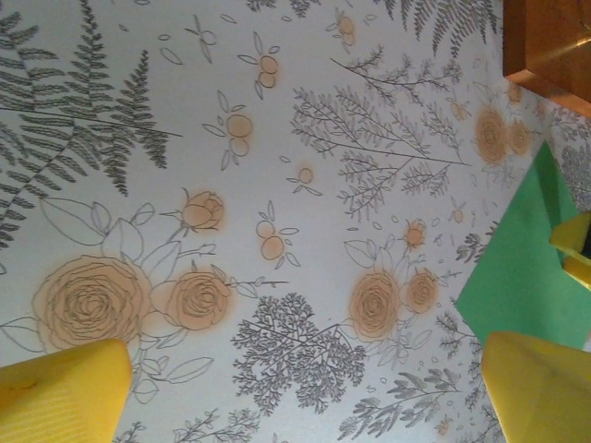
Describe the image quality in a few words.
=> Slightly soft and grainy, with dim, even lighting.
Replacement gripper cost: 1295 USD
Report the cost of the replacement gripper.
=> 1295 USD
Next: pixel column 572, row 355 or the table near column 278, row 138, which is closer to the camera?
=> pixel column 572, row 355
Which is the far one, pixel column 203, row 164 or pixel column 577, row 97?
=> pixel column 577, row 97
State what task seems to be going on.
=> A gripper seems to be moving over a patterned surface to handle the objects on it, though the exact task isn't clear.
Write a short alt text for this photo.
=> Yellow gripper fingers over a surface printed with orange roses and grey ferns, with a flat green piece and a shiny copper-coloured object at the right.
